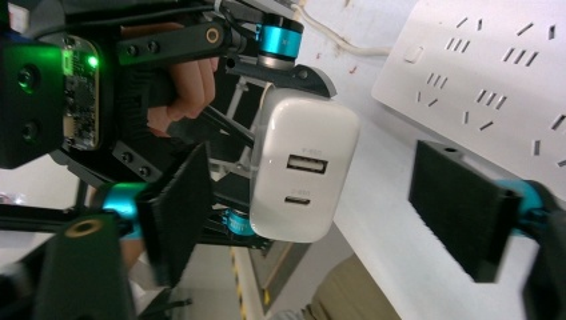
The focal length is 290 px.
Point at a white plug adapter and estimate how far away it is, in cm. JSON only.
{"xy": [307, 130], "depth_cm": 8.4}
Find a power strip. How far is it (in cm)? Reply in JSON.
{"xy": [473, 78], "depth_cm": 17.7}
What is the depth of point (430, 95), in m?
0.201
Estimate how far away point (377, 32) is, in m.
0.311
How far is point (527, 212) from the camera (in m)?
0.069
